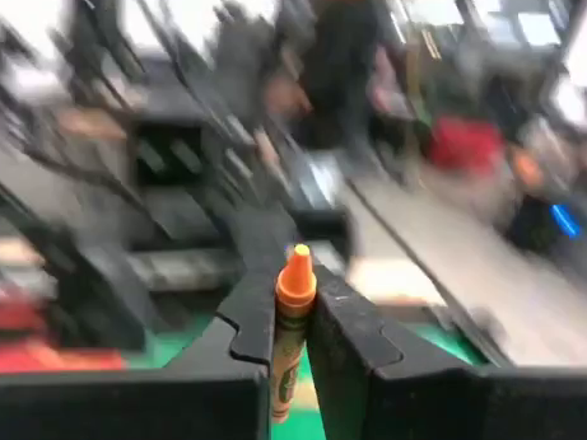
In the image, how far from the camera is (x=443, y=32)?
4166 mm

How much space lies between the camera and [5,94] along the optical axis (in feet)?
4.79

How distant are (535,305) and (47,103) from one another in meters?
2.88

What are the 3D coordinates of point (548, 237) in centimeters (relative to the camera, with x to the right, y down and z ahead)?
(189.8, 12.8, 325.0)

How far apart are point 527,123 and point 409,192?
1238mm

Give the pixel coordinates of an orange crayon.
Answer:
(293, 308)

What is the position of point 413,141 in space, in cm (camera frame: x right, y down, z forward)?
(119.4, -79.2, 428.1)

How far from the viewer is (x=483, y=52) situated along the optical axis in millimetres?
4033

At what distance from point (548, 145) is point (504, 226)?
2.784 ft

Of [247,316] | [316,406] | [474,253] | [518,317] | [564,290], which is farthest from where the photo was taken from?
[474,253]

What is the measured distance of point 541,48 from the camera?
3901 millimetres

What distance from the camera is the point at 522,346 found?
223.1cm

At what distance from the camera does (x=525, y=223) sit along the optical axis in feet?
11.11

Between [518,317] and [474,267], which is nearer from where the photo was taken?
[518,317]

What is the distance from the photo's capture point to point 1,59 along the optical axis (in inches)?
56.74

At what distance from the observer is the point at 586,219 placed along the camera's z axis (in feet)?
10.50

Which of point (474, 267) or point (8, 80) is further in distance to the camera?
point (474, 267)

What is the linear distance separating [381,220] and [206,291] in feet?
11.23
